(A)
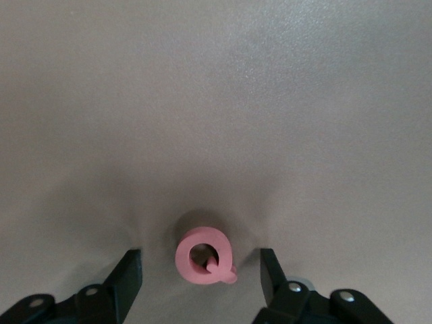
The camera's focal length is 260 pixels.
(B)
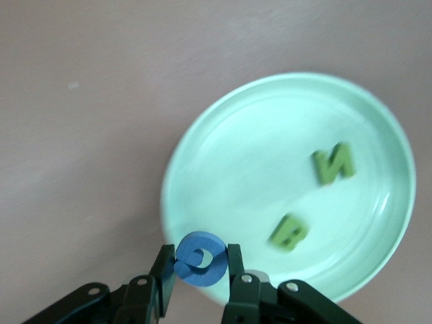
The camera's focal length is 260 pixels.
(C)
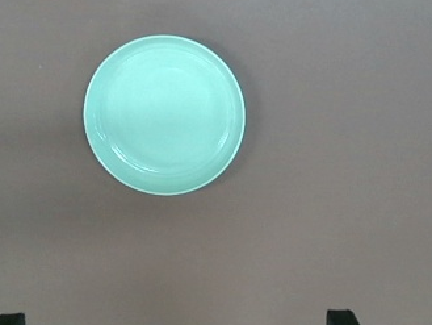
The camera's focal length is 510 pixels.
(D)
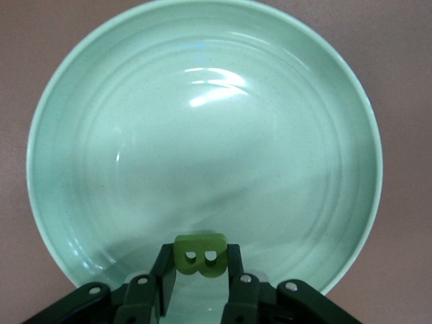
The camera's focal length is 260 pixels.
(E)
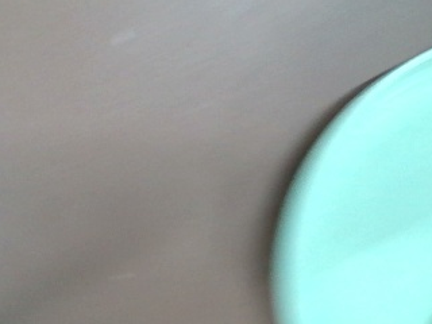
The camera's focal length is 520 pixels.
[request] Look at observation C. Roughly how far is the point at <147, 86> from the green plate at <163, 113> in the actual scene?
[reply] 0.04 metres
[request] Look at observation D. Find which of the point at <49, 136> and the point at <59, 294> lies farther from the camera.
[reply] The point at <59, 294>
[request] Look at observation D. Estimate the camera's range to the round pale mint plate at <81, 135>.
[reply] 0.16 metres
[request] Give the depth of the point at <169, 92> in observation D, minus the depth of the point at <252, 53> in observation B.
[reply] -0.05 metres
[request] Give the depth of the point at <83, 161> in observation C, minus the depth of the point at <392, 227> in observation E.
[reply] 0.41 metres
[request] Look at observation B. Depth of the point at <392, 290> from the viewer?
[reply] 0.25 metres
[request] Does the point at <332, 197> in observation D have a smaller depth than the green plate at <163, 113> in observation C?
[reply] Yes
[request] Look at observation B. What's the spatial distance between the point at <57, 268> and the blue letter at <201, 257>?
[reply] 0.16 metres
